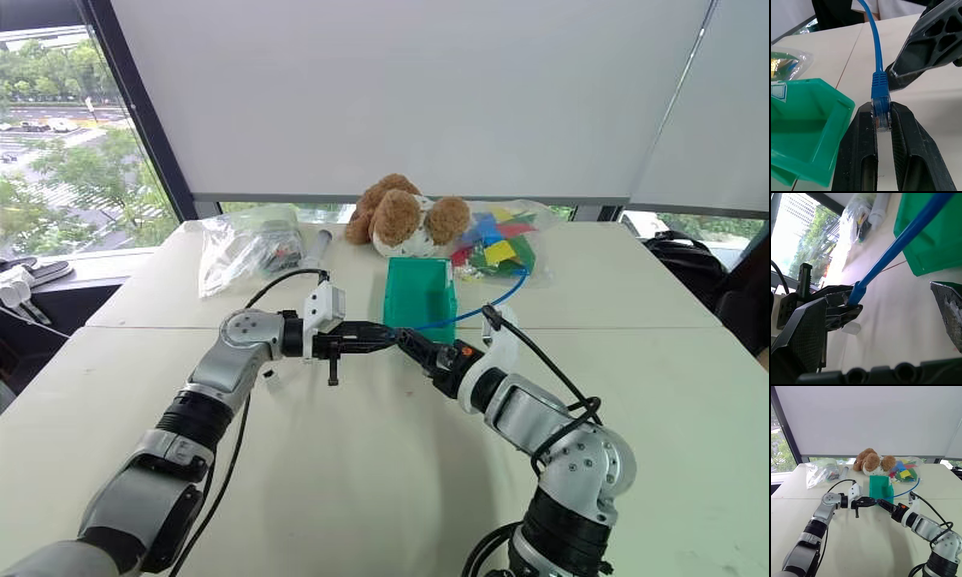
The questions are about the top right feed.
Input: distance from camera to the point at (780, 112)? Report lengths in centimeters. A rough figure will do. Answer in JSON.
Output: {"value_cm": 26}
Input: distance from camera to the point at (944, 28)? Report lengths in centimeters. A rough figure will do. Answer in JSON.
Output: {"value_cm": 8}
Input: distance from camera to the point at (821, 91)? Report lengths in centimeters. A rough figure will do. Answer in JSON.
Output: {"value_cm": 20}
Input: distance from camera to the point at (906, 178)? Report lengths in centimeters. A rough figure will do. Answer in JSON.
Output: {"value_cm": 6}
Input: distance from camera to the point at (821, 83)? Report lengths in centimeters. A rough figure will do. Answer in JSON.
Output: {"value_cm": 20}
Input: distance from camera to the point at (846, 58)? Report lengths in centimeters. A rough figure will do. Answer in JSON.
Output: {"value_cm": 40}
